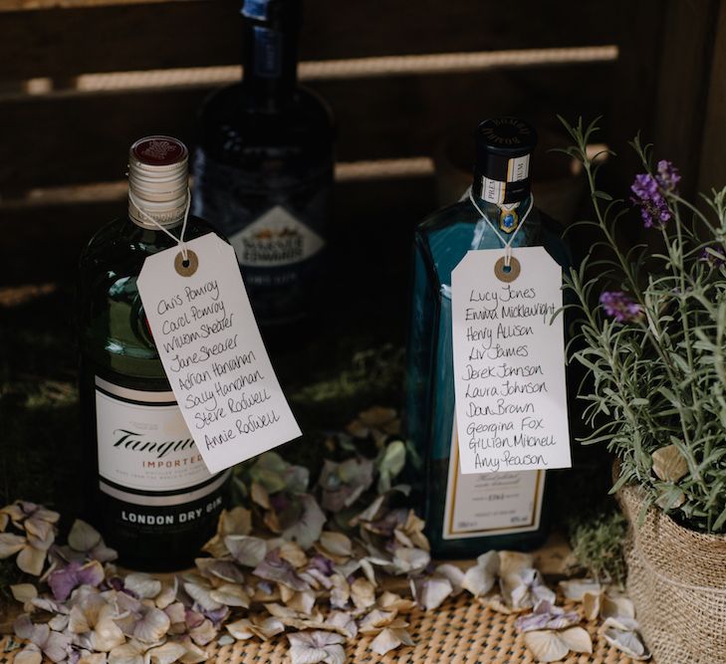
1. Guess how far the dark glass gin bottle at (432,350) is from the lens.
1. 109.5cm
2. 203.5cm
1
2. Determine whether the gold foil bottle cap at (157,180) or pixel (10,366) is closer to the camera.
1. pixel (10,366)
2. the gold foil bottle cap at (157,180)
2
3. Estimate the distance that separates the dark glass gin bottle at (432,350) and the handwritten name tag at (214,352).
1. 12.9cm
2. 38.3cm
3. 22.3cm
1
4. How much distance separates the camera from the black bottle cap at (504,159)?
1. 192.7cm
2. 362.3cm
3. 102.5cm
3
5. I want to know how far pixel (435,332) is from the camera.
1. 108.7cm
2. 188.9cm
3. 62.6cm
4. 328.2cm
1
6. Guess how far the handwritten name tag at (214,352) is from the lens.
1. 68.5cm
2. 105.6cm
2
